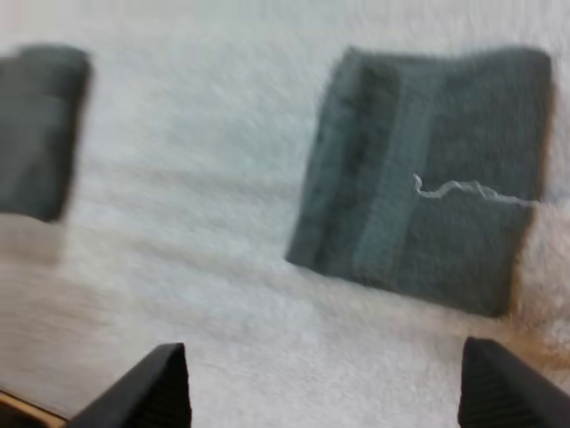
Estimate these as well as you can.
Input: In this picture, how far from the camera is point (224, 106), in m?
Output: Its depth is about 0.431 metres.
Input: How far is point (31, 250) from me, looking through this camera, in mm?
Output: Somewhere near 521 millimetres.
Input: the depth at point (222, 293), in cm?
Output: Estimated at 41.5 centimetres.
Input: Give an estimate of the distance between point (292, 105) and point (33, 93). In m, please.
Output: Close to 0.255 metres.
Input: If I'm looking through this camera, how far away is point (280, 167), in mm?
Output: Estimated at 401 millimetres.
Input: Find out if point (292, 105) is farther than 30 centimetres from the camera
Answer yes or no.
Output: yes
